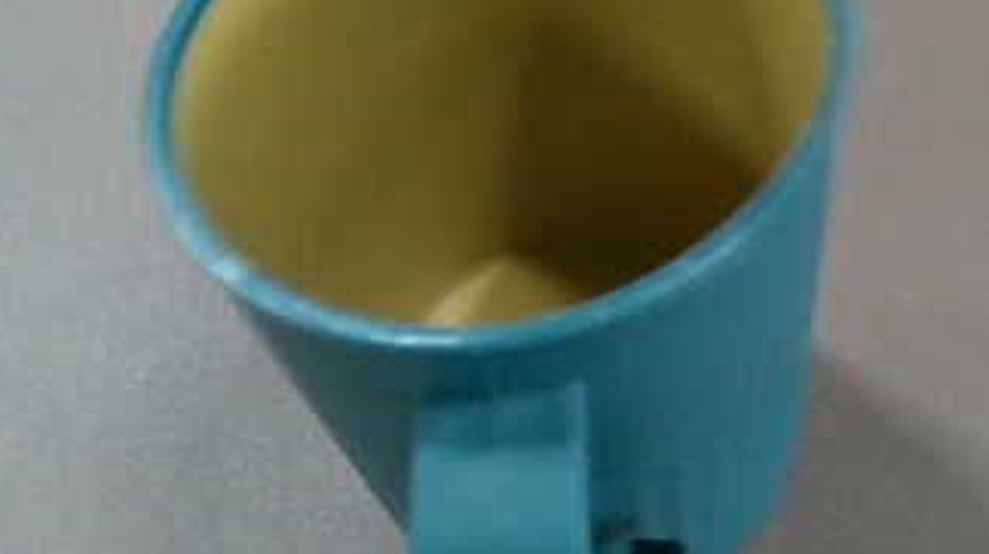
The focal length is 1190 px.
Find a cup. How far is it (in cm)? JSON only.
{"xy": [497, 99], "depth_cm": 19.6}
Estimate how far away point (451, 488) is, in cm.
11.4
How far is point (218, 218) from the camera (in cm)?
13.7
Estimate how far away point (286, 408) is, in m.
0.223
